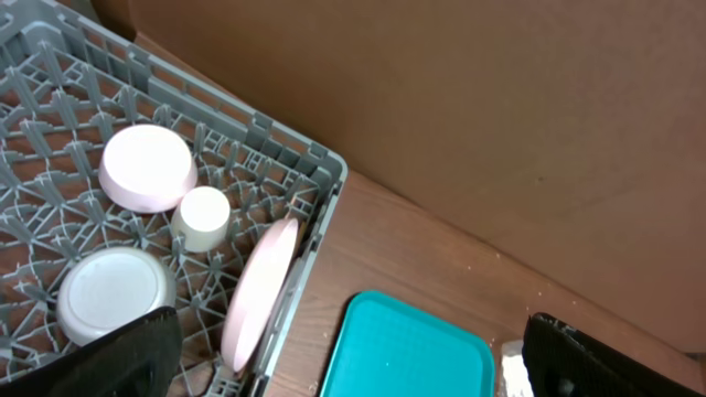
(1) Work out how far the small white cup @ [202, 214] is from the plain brown board @ [513, 108].
A) 62.2 cm B) 95.5 cm C) 40.5 cm D) 146.8 cm
Solution: C) 40.5 cm
(2) I want to know how far the small white cup @ [202, 214] is from the camera.
A) 14.6 cm B) 25.1 cm C) 43.1 cm D) 8.5 cm
Solution: C) 43.1 cm
(3) the small white cup @ [202, 214], width
A) 13.4 cm B) 4.3 cm C) 9.1 cm D) 6.3 cm
Solution: D) 6.3 cm
